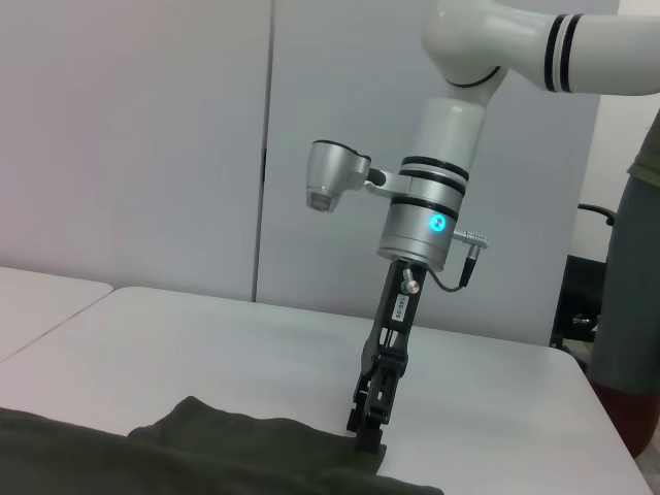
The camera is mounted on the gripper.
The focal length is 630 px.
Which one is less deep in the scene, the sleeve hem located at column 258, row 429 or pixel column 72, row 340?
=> the sleeve hem located at column 258, row 429
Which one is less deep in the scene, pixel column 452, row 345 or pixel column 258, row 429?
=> pixel column 258, row 429
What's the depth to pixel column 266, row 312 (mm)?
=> roughly 794 mm
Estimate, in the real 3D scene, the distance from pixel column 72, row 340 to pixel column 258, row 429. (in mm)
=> roughly 256 mm
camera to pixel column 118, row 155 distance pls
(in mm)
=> roughly 805 mm
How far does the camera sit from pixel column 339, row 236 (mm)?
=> roughly 801 mm
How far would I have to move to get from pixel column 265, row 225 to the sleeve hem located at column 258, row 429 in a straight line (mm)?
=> roughly 335 mm
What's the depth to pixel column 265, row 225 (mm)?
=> roughly 808 mm
